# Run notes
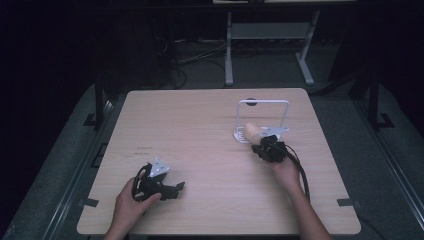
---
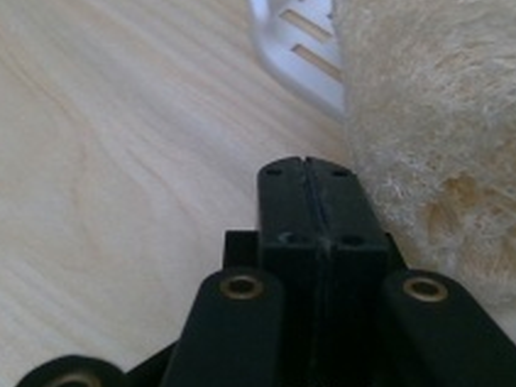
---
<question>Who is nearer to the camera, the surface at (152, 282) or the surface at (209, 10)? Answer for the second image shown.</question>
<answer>The surface at (152, 282).</answer>
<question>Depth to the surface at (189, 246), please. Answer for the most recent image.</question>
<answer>About 5.1 inches.</answer>
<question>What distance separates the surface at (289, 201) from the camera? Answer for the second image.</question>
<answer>About 3.4 inches.</answer>
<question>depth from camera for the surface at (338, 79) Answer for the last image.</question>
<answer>About 5.8 inches.</answer>
